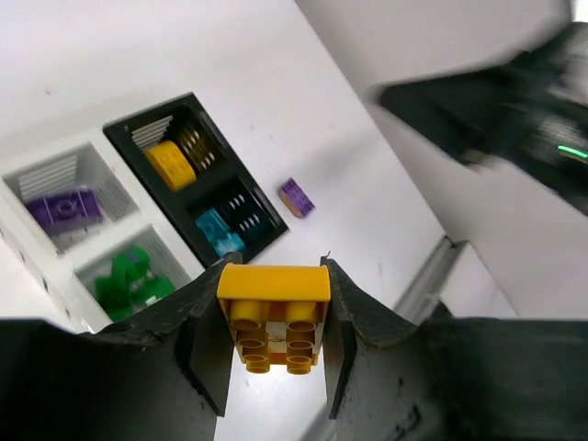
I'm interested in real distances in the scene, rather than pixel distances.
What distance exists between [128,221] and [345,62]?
0.65m

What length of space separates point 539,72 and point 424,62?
531 mm

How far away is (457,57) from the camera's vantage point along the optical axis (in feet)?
2.13

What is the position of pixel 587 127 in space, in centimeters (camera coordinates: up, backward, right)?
(6.7, -24.9, 20.5)

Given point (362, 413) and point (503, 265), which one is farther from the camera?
point (503, 265)

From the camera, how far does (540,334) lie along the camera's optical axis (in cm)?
3.3

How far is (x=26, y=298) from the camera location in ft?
1.21

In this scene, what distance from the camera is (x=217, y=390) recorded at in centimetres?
10.2

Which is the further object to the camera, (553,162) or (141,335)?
(553,162)

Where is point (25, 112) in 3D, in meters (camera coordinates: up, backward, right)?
(0.129, -0.415, -0.313)

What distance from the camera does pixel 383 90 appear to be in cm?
26.0

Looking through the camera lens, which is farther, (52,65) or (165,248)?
(52,65)

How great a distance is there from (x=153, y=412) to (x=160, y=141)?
1.388 feet

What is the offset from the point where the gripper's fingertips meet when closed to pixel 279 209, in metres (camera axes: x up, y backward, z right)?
(0.040, -0.425, -0.017)

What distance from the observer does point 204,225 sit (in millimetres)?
429

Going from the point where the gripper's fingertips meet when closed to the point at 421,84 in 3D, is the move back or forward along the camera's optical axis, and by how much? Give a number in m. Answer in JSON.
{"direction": "forward", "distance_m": 0.100}

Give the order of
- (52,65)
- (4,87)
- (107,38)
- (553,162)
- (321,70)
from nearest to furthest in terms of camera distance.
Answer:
1. (553,162)
2. (4,87)
3. (52,65)
4. (107,38)
5. (321,70)

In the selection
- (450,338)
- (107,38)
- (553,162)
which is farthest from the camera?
(107,38)

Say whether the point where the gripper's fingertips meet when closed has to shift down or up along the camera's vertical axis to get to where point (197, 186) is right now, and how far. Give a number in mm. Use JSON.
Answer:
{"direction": "up", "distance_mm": 54}

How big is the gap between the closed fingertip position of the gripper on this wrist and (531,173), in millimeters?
229

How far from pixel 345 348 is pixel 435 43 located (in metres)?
0.73

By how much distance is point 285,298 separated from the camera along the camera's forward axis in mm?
100

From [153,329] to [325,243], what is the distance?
0.54 m

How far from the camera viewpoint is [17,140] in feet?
1.32

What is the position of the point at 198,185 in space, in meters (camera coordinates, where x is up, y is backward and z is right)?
(0.039, -0.367, -0.097)

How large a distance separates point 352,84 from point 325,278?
759mm

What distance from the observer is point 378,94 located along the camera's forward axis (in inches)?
10.34
